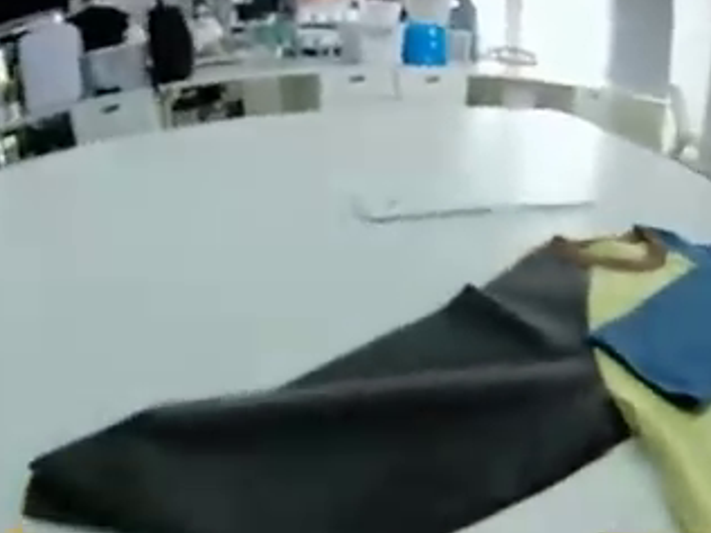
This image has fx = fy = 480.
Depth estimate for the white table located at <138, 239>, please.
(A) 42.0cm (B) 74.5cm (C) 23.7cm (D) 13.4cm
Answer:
A
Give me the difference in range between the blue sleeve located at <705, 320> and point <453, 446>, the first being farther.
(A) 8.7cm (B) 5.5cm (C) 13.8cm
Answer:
A
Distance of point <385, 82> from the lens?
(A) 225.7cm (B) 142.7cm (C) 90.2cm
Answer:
A
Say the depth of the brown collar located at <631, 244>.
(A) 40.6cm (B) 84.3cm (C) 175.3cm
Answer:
A
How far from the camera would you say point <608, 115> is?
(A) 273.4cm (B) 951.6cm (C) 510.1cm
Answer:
A
